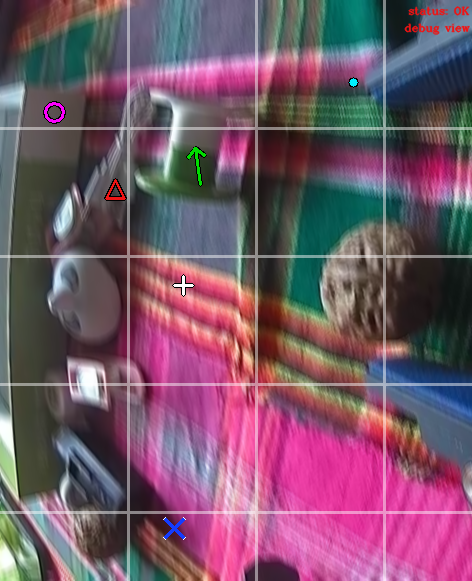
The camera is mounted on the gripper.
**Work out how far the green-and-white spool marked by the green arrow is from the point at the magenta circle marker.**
about 0.126 m

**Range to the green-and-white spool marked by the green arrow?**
about 0.149 m

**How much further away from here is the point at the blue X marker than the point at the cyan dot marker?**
about 0.087 m

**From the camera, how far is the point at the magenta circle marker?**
about 0.234 m

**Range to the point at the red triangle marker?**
about 0.213 m

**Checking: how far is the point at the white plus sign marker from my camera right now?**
about 0.193 m

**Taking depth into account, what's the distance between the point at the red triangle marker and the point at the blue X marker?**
about 0.155 m

